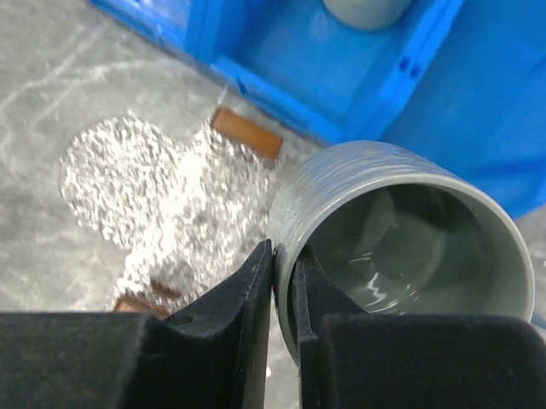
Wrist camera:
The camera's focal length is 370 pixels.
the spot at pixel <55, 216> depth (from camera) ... 0.368 metres
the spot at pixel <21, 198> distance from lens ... 0.366 metres
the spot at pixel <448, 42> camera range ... 0.383 metres
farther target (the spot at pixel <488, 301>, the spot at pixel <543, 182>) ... the spot at pixel <543, 182>
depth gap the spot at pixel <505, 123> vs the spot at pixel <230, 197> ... 0.068 metres
